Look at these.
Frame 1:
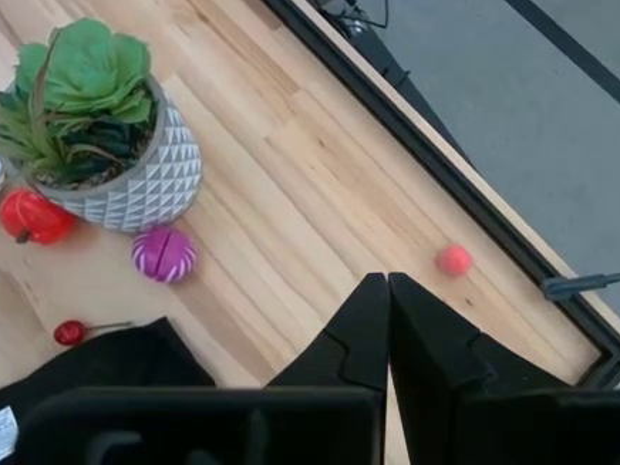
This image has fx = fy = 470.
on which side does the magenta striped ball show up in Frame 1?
left
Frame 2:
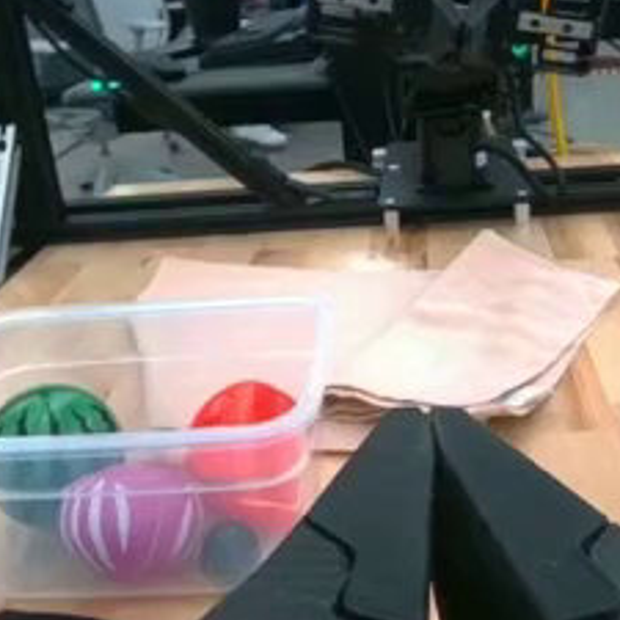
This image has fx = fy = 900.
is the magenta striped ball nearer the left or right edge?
left
